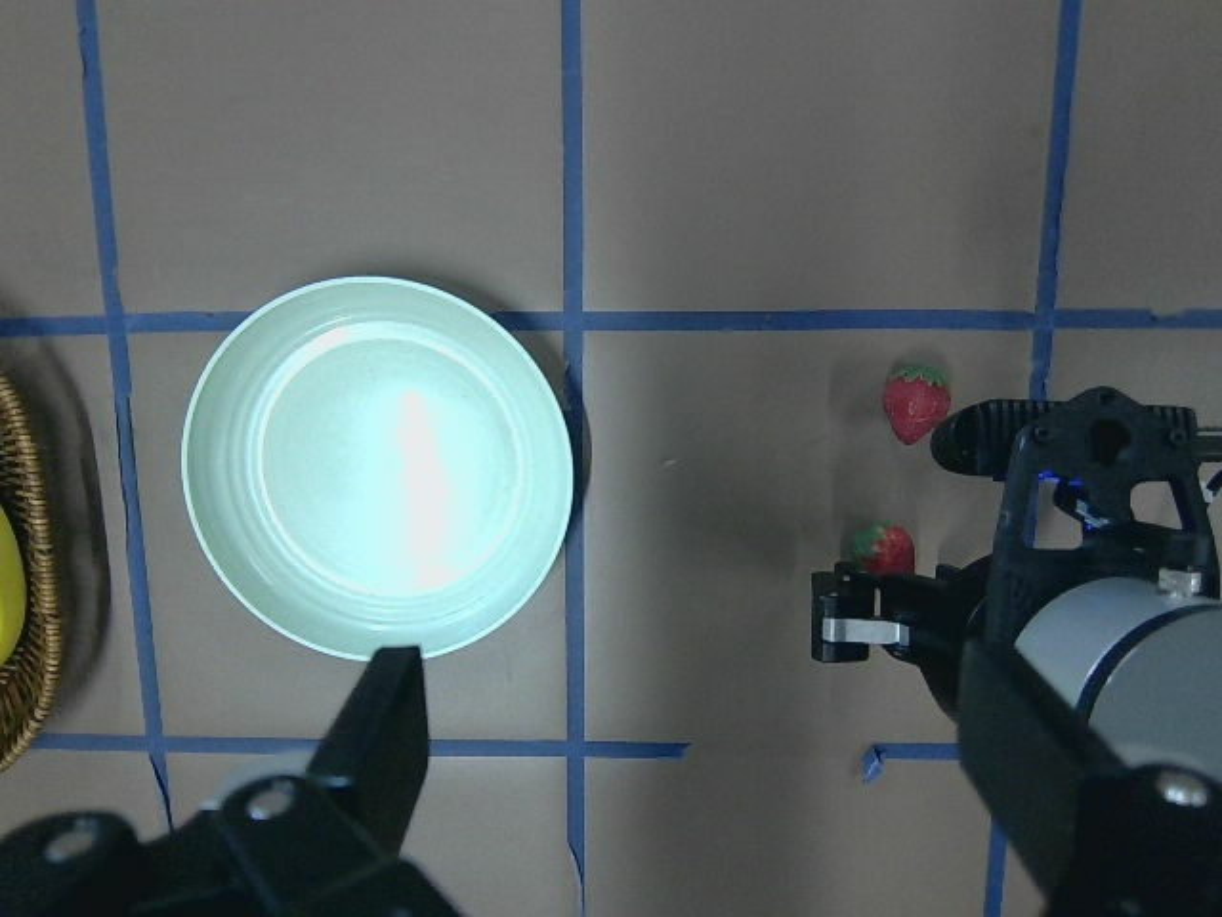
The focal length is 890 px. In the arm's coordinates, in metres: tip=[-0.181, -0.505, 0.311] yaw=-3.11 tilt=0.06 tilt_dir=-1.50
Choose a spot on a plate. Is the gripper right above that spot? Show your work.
Plate: pixel (379, 457)
Going straight down, the gripper lands at: (664, 443)
Error right in the image ≈ -0.149 m
Error up in the image ≈ -0.004 m
Image right, in the arm's axes = (cos(yaw), sin(yaw)) = (cos(-3.11), sin(-3.11)) = (-1.000, -0.032)
Image up, in the arm's axes = (-sin(yaw), cos(yaw)) = (0.032, -1.000)
Move = error right * image right + error up * image up = -0.149 * (-1.000, -0.032) + (-0.004) * (0.032, -1.000) = (0.149, 0.009) m
New position = tip + move = (-0.181, -0.505) + (0.149, 0.009) = (-0.032, -0.496) m
Length of the move = sqrt(0.149^2 + 0.009^2) = 0.149 m
Lined up (within 0.02 m)? 0.149 >= 0.02, so no
